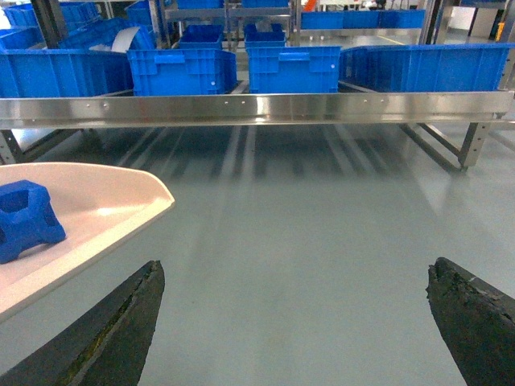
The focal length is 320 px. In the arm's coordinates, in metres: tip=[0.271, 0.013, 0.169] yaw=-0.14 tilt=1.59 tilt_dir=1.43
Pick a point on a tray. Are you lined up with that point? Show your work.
Tray: at (96, 214)
Where the gripper would land if lowered straight down: below the image
Error right in the image ~ -0.162 m
Error up in the image ~ 0.169 m
Image right, in the arm's axes = (cos(yaw), sin(yaw)) = (cos(-0.14), sin(-0.14)) = (0.990, -0.140)
Image up, in the arm's axes = (-sin(yaw), cos(yaw)) = (0.140, 0.990)
Move = error right * image right + error up * image up = -0.162 * (0.990, -0.140) + 0.169 * (0.140, 0.990) = (-0.137, 0.190) m
New position = tip + move = (0.271, 0.013) + (-0.137, 0.190) = (0.134, 0.203) m
Distance to move = sqrt((-0.137)**2 + 0.190**2) = 0.234 m
Lined up (within 0.02 m)? 0.234 >= 0.02, so no
